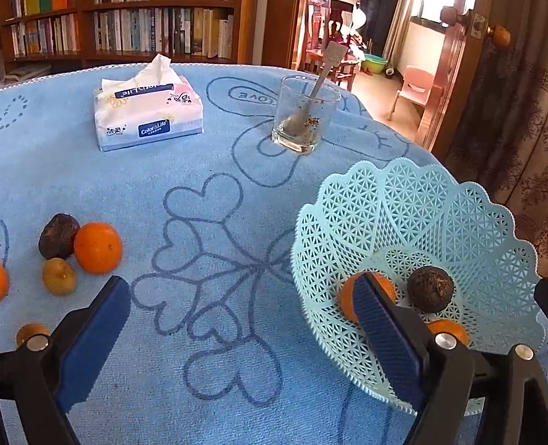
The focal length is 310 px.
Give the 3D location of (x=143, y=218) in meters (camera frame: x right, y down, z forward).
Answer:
(-0.112, -0.002, 0.252)

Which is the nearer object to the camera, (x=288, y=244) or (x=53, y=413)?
(x=53, y=413)

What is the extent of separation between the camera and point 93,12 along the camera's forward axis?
1.058 metres

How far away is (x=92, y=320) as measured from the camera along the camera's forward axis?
7.8 centimetres

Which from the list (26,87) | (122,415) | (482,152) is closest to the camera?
(122,415)

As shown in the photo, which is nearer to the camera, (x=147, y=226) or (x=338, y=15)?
(x=147, y=226)

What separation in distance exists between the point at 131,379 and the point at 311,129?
30.2cm

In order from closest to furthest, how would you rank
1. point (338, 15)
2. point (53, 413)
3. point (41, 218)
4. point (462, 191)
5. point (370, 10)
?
point (53, 413) → point (41, 218) → point (462, 191) → point (338, 15) → point (370, 10)

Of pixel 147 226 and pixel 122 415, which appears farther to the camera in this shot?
pixel 147 226

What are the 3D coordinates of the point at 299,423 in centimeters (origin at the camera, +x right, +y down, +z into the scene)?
(1.9, 12.3, 16.1)

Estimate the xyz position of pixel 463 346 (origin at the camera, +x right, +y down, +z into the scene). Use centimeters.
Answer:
(5.5, 3.6, 7.2)

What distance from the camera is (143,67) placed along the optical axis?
1.386 ft

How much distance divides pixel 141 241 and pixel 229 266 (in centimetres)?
7.6

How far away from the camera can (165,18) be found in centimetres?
106.4

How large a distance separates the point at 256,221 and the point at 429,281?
15.5cm

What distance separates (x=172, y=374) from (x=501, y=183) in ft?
3.080

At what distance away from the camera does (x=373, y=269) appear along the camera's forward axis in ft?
0.820

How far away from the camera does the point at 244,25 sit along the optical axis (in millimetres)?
1035

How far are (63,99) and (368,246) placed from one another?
0.447 m

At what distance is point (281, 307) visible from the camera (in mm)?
218

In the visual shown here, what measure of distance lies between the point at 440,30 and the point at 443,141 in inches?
124.13

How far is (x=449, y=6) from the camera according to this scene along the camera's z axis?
51.1cm

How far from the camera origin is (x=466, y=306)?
0.744 feet
